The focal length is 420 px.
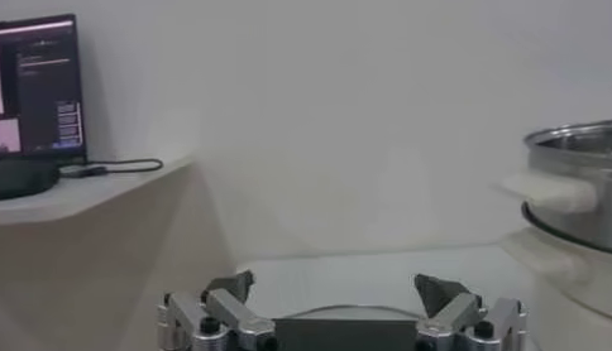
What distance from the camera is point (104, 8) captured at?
0.736m

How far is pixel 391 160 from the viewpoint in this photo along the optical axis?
0.703m

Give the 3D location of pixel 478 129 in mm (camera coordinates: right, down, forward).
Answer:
(283, -76, 672)

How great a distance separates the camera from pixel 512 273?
582 mm

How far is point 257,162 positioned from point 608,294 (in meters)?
0.548

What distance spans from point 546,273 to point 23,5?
911 mm

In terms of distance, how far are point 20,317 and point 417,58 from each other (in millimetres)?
945

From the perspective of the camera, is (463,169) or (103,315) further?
(103,315)

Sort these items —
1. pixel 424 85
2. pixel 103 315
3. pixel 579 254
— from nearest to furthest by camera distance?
pixel 579 254 → pixel 424 85 → pixel 103 315

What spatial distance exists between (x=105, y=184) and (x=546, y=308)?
51.3 centimetres

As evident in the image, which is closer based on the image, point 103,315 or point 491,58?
point 491,58

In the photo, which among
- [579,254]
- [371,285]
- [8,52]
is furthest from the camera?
[8,52]

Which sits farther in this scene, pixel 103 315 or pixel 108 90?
pixel 103 315

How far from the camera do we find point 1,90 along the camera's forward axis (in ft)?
2.440

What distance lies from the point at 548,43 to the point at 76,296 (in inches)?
38.62

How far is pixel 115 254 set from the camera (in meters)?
0.821

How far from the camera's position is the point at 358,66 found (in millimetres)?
685

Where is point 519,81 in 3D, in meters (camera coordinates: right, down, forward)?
(0.340, -0.150, 0.650)

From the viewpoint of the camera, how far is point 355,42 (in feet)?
2.226

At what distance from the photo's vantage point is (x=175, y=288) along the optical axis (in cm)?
81.5

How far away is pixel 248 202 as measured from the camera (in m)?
0.758

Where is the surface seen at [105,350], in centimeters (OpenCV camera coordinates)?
(-41.5, 36.3, 86.7)

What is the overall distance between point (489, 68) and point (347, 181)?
11.58 inches
